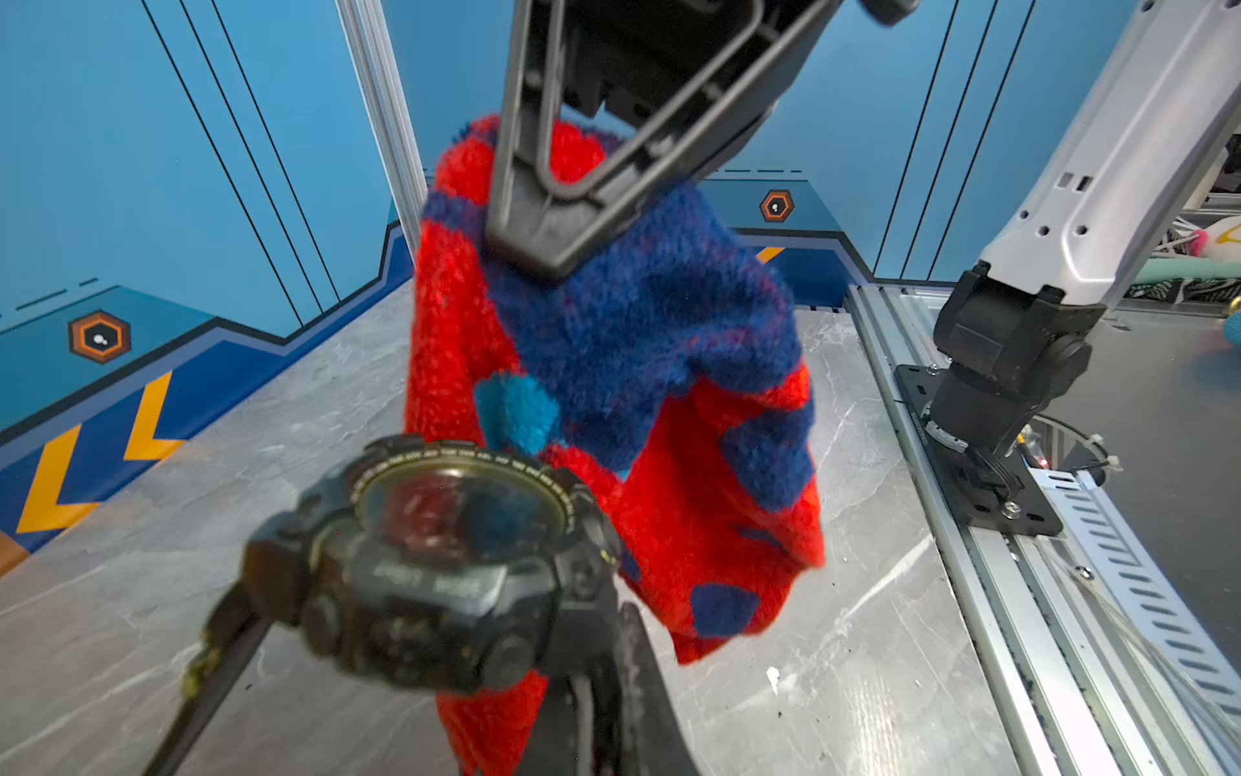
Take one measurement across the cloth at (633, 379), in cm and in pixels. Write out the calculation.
Real span ≈ 11.6 cm
Edges: (426, 204), (821, 538)
Span in the image = √((821 - 426)² + (538 - 204)²) = 517 px
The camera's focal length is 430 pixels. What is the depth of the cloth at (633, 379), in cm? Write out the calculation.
Distance from the camera = focal length · real span / span in the image = 430 · 11.6 / 517 = 9.6 cm
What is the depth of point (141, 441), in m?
0.45
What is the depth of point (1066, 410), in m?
0.42
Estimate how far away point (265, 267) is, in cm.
56.5
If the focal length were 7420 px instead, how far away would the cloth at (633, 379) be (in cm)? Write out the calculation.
Distance from the camera = focal length · real span / span in the image = 7420 · 11.6 / 517 = 166.5 cm
